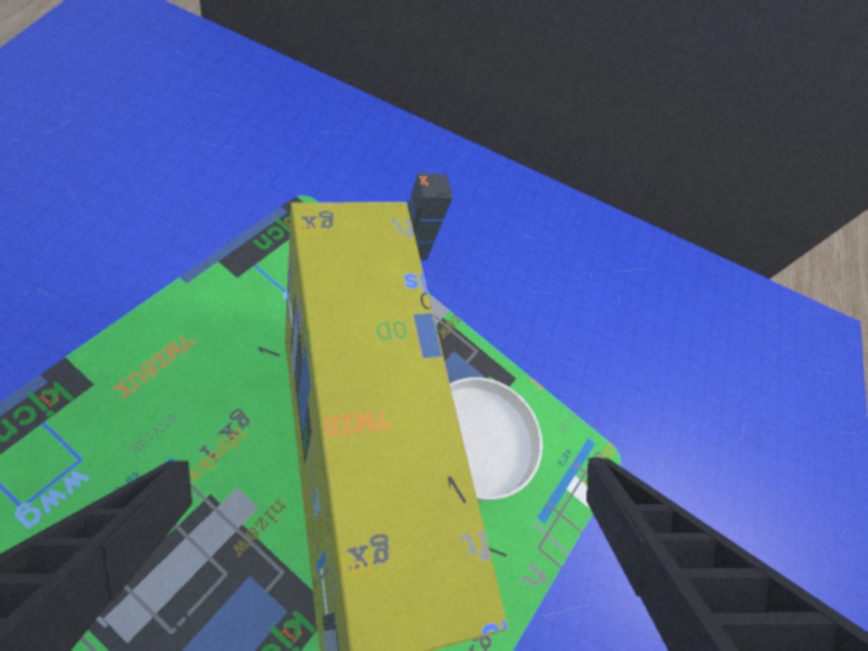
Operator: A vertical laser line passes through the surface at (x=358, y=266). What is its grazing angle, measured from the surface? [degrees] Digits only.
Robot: 90
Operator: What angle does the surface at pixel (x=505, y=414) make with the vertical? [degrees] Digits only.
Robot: 90
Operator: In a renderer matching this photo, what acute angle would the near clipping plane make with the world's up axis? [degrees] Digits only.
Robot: 58
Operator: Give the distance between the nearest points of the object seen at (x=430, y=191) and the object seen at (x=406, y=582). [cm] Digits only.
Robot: 7
